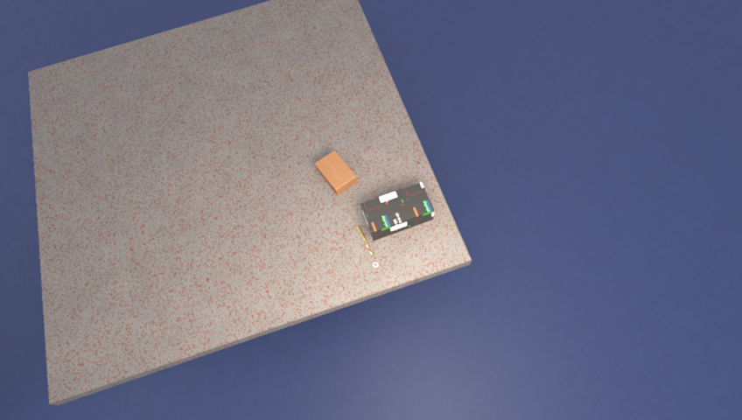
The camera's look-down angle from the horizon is 65 deg.
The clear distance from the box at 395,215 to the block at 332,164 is 2.5 in.
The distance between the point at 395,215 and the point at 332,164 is 7.2 in.
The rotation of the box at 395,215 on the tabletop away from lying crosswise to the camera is 20 deg.
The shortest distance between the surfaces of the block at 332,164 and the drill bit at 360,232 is 3.2 in.
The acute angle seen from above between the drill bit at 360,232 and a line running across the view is 63 deg.
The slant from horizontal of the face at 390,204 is 0 deg.
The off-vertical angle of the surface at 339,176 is 90 deg.
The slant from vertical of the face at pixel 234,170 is 90 deg.
